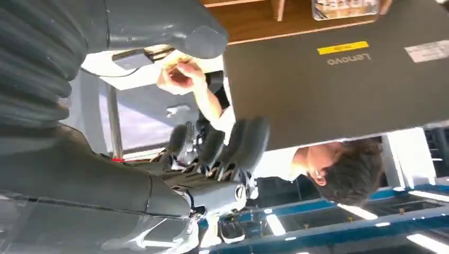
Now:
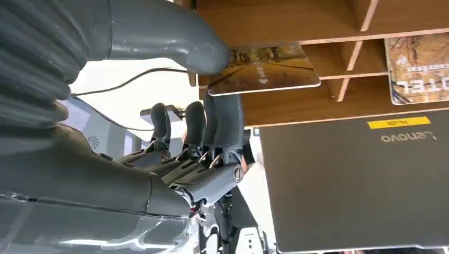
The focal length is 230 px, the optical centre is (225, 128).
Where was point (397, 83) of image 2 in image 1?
[318, 2]
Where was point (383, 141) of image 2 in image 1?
[329, 64]
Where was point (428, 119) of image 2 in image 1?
[367, 43]
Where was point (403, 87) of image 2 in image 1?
[322, 5]
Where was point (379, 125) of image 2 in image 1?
[327, 50]
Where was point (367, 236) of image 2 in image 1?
[309, 137]
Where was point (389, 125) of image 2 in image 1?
[335, 50]
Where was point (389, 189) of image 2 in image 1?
[330, 102]
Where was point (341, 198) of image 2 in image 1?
[292, 112]
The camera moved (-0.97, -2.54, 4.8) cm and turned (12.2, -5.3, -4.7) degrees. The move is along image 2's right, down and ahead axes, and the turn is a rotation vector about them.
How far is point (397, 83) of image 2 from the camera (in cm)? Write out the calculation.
In image 1: (318, 2)
Lens distortion: small
With the camera's turn undone = (318, 2) rotated by (-12.2, 5.3, 4.7) degrees = (342, 64)
Disparity in x = 342 - 397 = -55 px
Pixels from centre = 342 - 225 = 117 px
Depth = (focal length * move right - pixels from centre * move ahead) / disparity = (230 * (-0.97) - 117 * 4.8) / (-55) = (-223.1 - 561.6) / (-55) = -784.7 / (-55) = 14.3 cm
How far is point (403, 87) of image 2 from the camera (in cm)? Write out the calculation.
In image 1: (322, 5)
Lens distortion: small
With the camera's turn undone = (322, 5) rotated by (-12.2, 5.3, 4.7) degrees = (346, 67)
Disparity in x = 346 - 403 = -57 px
Pixels from centre = 346 - 225 = 121 px
Depth = (focal length * move right - pixels from centre * move ahead) / disparity = (230 * (-0.97) - 121 * 4.8) / (-57) = (-223.1 - 580.8) / (-57) = -803.9 / (-57) = 14.1 cm
